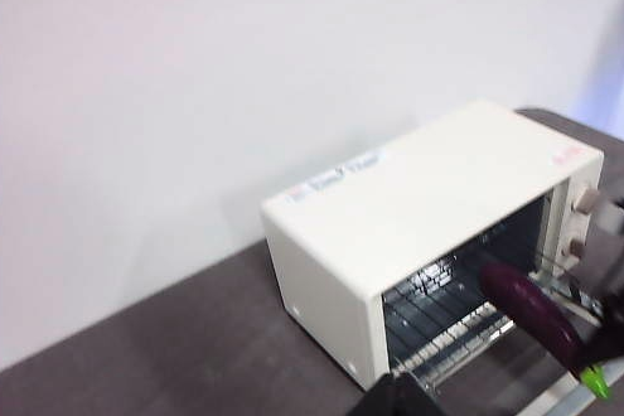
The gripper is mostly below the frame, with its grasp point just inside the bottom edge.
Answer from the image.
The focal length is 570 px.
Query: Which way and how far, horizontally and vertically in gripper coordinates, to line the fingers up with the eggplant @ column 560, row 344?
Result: It's 155 millimetres to the right and 180 millimetres down in the gripper's frame.
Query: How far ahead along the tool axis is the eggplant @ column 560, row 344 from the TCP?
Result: 381 millimetres along the approach axis.
